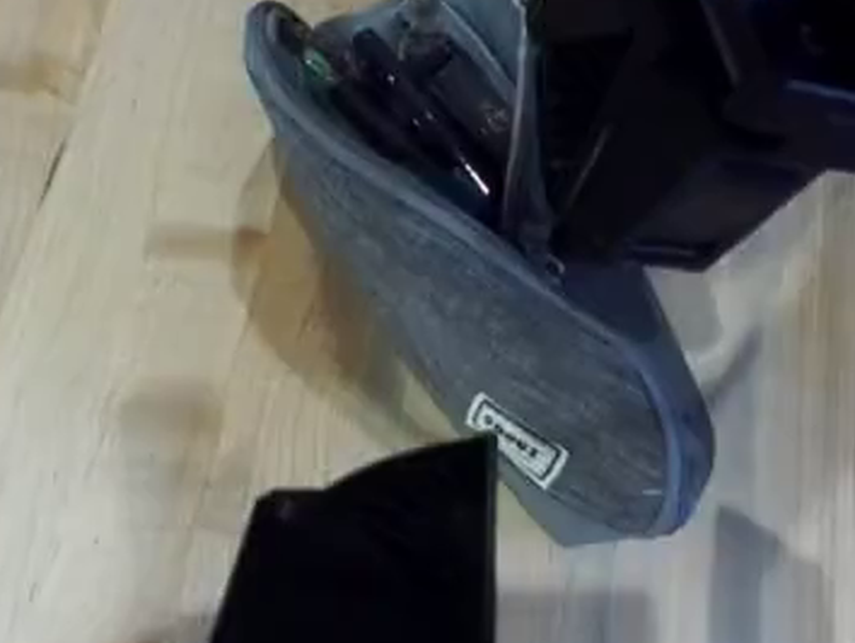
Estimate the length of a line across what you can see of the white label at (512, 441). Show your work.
Real span ≈ 3.8 cm
Edges: (468, 411), (558, 472)
Span in the image = √((558 − 468)² + (472 − 411)²) = 109 px
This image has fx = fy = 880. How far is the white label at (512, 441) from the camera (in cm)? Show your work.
Depth = focal length × real span ÷ span in the image = 880 × 3.8 ÷ 109 = 30.7 cm
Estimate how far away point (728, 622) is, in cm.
32.6
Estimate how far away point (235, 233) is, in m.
0.357
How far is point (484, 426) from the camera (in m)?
0.309
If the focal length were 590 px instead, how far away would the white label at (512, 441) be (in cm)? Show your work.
Depth = focal length × real span ÷ span in the image = 590 × 3.8 ÷ 109 = 20.6 cm
